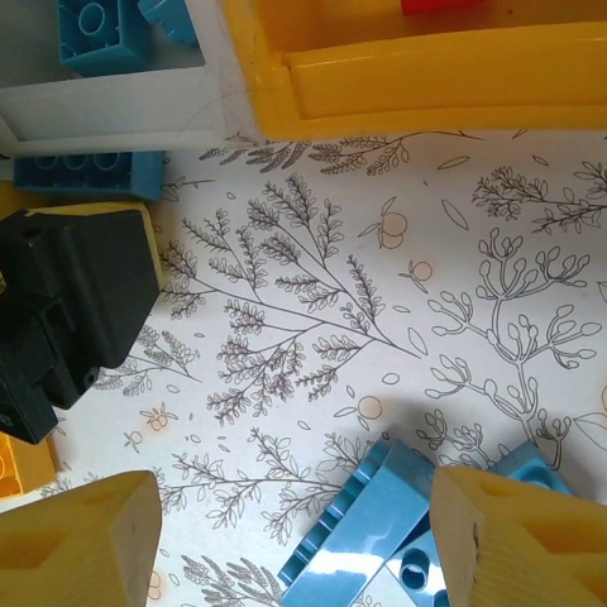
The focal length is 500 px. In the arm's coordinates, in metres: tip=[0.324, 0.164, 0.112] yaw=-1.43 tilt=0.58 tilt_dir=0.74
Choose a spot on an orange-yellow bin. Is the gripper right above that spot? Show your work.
Orange-yellow bin: pixel (438, 82)
Where the gripper would land: (384, 404)
Gap right in the image ≈ 0.025 m
Gap up in the image ≈ 0.101 m
Image right, in the arm's axes = (cos(yaw), sin(yaw)) = (cos(-1.43), sin(-1.43)) = (0.140, -0.990)
Image up, in the arm's axes = (-sin(yaw), cos(yaw)) = (0.990, 0.140)
Move = gap right · image right + gap up · image up = 0.025 · (0.140, -0.990) + 0.101 · (0.990, 0.140) = (0.103, -0.011) m
New position = tip + move = (0.324, 0.164) + (0.103, -0.011) = (0.427, 0.153) m
Length of the move = √(0.103² + (-0.011)²) = 0.104 m
Lined up (within 0.02 m)? 0.104 ≥ 0.02, so no
